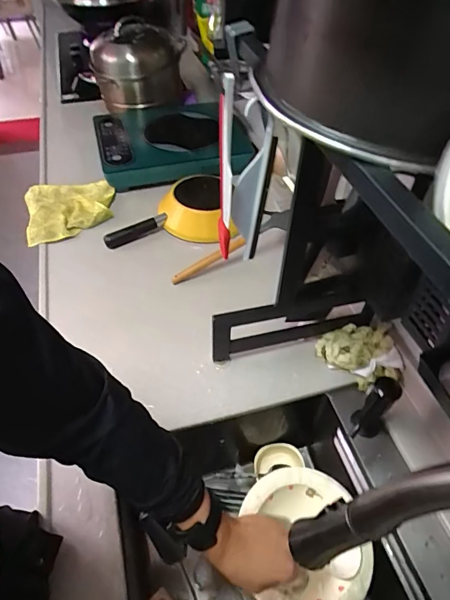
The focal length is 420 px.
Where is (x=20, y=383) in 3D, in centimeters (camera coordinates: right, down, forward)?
(-14.8, 6.0, 30.0)

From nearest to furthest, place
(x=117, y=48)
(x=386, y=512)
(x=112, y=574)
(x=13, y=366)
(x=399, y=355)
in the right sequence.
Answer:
(x=386, y=512) < (x=13, y=366) < (x=112, y=574) < (x=399, y=355) < (x=117, y=48)

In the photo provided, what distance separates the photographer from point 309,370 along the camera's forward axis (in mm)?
723

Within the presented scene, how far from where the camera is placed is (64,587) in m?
0.518

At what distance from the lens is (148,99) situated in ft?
4.500

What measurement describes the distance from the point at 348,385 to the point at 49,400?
52.9 centimetres

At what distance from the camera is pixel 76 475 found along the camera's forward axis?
0.590 meters

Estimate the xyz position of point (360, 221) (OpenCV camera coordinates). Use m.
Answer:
(0.177, -0.102, 0.542)

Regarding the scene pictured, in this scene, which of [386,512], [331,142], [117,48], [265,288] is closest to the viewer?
[331,142]

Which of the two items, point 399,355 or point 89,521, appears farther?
point 399,355

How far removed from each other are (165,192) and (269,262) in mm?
370

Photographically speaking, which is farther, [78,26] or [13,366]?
[78,26]

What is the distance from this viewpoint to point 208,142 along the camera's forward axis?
1.106 m

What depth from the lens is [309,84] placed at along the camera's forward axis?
0.299 meters

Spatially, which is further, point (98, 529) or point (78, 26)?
point (78, 26)

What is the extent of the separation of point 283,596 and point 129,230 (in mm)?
723

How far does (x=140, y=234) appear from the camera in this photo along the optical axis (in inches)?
36.56

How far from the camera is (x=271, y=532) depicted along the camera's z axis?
507mm

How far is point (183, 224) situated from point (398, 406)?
2.142ft

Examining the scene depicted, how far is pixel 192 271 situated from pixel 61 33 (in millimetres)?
1602

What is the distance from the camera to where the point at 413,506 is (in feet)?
0.784

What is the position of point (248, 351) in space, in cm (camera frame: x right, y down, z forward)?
(4.0, 9.1, 72.8)

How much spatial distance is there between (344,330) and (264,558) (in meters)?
0.398
